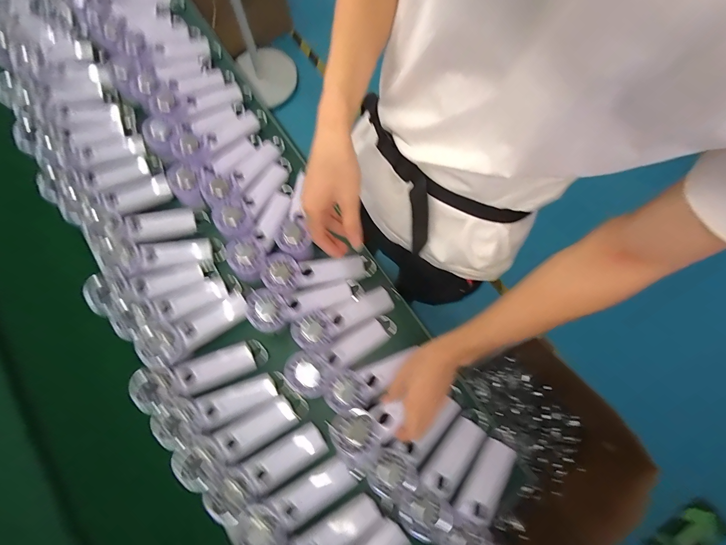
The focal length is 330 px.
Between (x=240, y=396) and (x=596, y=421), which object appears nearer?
(x=240, y=396)

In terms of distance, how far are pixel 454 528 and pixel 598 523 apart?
2.172ft

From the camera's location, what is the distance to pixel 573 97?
9.00 inches

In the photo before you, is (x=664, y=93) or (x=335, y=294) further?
(x=335, y=294)

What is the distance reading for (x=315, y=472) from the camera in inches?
20.38

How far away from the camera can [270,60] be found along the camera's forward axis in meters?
1.670

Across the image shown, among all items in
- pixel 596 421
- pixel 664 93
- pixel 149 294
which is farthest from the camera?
pixel 596 421

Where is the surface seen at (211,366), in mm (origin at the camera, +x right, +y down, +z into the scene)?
(-248, 153, 549)

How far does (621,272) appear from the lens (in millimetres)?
334

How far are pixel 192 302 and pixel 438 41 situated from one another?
1.740ft

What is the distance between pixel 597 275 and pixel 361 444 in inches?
13.77

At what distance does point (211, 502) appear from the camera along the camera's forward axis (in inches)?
18.54

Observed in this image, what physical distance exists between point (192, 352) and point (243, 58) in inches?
67.62

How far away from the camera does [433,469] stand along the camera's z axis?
0.509 meters

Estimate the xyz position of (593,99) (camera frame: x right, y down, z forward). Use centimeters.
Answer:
(15.2, -11.4, 22.1)

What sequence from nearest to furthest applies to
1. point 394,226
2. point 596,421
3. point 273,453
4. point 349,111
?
point 349,111, point 394,226, point 273,453, point 596,421

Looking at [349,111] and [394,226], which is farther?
[394,226]

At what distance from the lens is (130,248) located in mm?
569

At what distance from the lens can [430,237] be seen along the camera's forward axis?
0.435 m

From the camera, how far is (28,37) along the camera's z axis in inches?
28.24

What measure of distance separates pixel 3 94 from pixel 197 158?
41.4cm

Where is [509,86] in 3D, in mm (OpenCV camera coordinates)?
(113, -143, 259)

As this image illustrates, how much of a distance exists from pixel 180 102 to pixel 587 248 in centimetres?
75.9
